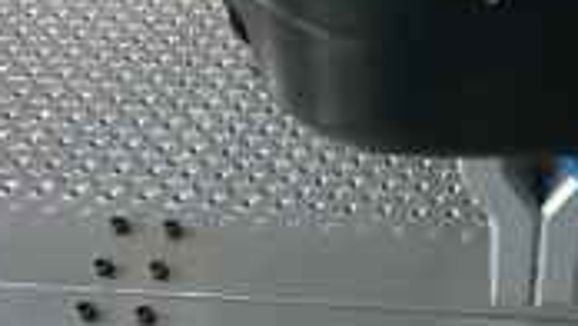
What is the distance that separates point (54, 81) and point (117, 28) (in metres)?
0.062

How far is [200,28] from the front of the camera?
0.720m

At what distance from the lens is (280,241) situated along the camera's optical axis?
57.9 cm

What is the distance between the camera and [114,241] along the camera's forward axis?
59.1 cm

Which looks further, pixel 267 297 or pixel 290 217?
pixel 290 217

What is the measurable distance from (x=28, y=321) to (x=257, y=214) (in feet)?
0.439

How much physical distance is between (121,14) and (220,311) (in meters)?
0.273

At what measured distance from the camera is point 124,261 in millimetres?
580

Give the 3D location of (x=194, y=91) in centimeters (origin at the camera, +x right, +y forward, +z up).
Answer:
(-6.0, 67.5, 4.5)

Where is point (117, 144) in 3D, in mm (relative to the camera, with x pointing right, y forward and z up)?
(-103, 646, 10)

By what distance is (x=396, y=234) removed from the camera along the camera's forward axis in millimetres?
573

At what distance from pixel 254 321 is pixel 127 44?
0.252 metres

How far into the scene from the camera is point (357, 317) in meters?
0.536

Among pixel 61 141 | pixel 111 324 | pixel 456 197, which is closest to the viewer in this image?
pixel 111 324

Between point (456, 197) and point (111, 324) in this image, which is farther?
point (456, 197)

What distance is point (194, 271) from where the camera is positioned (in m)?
0.570

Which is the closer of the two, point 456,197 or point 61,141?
point 456,197

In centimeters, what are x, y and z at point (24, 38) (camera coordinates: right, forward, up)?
(-17.4, 72.8, 8.2)

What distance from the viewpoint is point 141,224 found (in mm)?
597

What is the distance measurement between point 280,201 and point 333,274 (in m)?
0.064

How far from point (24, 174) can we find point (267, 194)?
0.475 feet

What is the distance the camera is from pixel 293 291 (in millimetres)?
553

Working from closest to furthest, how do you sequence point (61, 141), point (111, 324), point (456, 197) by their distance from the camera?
point (111, 324)
point (456, 197)
point (61, 141)
